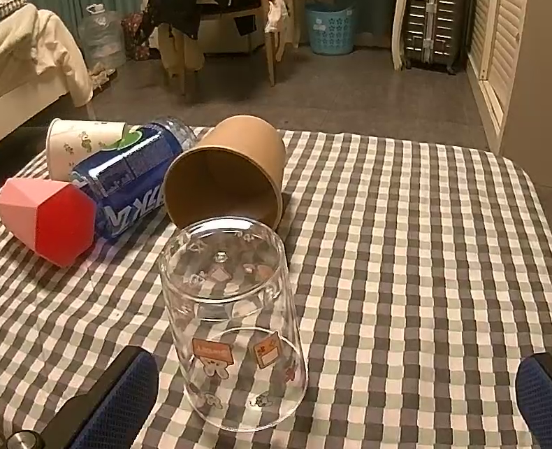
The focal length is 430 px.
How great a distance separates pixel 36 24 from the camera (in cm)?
128.9

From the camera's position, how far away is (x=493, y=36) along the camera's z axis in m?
1.643

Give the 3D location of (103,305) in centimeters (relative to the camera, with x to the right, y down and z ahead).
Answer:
(-12.6, 5.8, 29.1)

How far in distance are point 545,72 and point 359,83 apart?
1.144 metres

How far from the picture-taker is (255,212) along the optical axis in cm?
32.4

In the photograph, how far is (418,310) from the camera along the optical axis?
0.269 m

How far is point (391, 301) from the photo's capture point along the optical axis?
0.913 ft

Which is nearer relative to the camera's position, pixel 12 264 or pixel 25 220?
pixel 25 220

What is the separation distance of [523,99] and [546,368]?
1.299 m

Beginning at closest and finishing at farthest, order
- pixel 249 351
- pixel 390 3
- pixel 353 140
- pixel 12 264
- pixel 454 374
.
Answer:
pixel 249 351, pixel 454 374, pixel 12 264, pixel 353 140, pixel 390 3

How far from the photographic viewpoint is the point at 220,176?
1.144ft

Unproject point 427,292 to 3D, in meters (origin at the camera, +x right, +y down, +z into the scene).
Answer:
(0.104, 0.047, 0.280)

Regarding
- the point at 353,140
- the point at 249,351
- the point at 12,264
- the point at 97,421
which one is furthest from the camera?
the point at 353,140

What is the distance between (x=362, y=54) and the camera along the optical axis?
2485 mm

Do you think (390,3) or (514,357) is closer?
(514,357)

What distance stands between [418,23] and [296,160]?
2.069 meters

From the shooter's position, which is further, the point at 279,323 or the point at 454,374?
the point at 454,374

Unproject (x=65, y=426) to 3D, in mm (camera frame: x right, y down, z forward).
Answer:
(-44, 40, 72)

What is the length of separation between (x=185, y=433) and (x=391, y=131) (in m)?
1.587

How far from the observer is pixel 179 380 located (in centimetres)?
23.9

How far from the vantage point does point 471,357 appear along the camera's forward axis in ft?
0.765

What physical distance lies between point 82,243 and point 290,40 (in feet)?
8.465

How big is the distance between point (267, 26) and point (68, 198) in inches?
69.62
